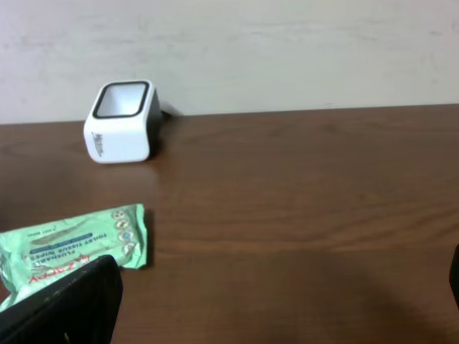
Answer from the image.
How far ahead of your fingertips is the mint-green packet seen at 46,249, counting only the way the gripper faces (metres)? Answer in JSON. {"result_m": 0.155}
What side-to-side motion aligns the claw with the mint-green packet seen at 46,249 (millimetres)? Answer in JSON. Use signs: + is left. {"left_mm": 206}
